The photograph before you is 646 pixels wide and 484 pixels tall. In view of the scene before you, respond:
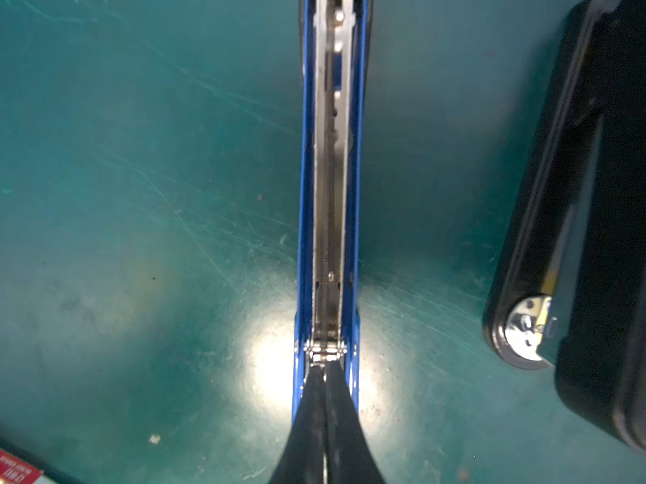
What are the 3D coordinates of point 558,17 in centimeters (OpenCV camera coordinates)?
(10.3, -9.2, 11.3)

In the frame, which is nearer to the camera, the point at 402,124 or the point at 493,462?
the point at 402,124

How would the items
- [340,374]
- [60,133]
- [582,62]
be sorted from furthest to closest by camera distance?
[60,133] > [582,62] > [340,374]

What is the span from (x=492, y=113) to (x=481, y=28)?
1.39 inches

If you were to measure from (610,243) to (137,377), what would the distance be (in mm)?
217

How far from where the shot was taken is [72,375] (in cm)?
15.7

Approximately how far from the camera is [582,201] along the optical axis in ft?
0.334

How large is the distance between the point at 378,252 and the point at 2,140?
20.4 cm

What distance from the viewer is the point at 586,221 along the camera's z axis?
0.323 ft

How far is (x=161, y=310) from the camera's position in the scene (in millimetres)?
147

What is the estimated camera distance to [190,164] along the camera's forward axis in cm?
13.4

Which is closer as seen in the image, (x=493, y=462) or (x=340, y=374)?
(x=340, y=374)

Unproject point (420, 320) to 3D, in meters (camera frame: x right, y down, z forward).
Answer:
(0.048, 0.036, 0.139)

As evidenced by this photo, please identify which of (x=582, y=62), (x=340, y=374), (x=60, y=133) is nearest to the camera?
(x=340, y=374)

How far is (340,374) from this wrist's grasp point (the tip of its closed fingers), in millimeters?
15

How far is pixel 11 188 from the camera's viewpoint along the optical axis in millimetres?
142

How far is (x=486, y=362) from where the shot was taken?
140 millimetres

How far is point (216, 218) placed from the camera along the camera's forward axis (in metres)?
0.137

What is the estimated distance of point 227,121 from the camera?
12.9 cm

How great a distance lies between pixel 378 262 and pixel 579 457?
13.5 cm

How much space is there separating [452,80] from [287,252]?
0.353 feet

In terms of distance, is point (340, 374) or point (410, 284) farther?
point (410, 284)

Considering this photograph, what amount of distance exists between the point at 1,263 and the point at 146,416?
11.2cm

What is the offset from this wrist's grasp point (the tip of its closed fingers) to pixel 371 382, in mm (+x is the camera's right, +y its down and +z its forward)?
(27, 24, 48)

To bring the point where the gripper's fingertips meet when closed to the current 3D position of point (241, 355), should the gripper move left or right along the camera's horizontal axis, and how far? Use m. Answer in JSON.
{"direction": "left", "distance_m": 0.041}

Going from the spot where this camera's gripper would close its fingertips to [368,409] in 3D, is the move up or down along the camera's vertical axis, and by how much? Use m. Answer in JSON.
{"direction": "down", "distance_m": 0.038}

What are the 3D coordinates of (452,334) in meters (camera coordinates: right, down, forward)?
(0.064, 0.042, 0.139)
